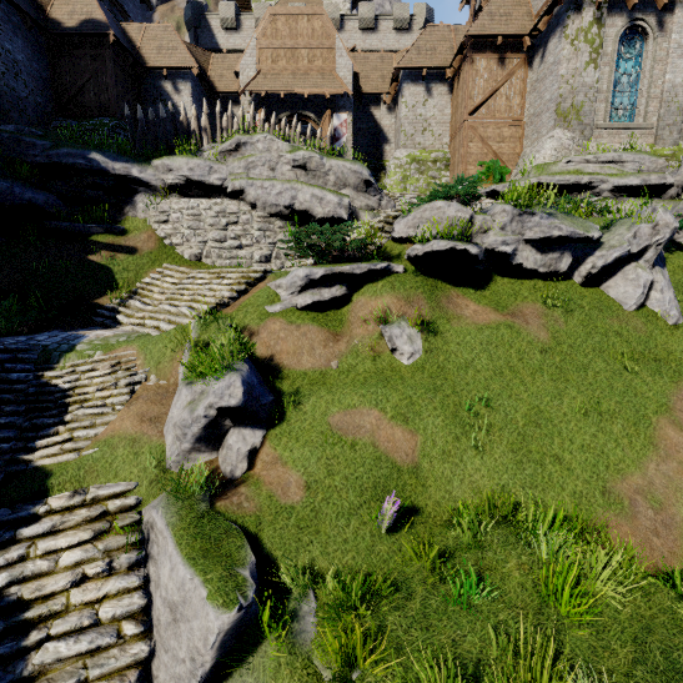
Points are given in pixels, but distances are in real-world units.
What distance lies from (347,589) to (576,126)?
2045 cm

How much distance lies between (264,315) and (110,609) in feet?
22.2

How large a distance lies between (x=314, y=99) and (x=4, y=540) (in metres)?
24.8

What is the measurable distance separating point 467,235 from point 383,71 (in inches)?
856

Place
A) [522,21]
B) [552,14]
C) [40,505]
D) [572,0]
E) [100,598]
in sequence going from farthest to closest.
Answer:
[522,21]
[552,14]
[572,0]
[40,505]
[100,598]

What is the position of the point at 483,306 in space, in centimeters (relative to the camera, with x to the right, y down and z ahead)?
(384, -92, 1086)

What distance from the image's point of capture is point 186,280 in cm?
1382

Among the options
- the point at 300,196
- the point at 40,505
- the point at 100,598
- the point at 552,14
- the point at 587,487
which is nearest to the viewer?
the point at 100,598

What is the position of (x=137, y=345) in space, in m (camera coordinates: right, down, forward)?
(-5.11, 0.11, 9.99)

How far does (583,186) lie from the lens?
1658 centimetres

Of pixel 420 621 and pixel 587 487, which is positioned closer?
pixel 420 621

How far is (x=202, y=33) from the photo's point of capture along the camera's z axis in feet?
119

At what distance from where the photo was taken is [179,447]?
7507mm

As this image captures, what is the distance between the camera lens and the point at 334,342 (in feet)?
32.7

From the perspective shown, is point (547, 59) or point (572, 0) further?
point (547, 59)

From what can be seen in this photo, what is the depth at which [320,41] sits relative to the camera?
2306 cm

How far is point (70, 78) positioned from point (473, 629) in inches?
1083

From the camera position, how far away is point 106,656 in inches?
212

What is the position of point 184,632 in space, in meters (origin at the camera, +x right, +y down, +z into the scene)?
(-2.08, 3.84, 5.09)

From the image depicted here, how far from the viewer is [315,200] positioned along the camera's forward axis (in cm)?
1603

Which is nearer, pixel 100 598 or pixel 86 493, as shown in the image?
pixel 100 598

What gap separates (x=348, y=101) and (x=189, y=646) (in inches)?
1011

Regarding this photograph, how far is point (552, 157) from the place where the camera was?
58.4ft
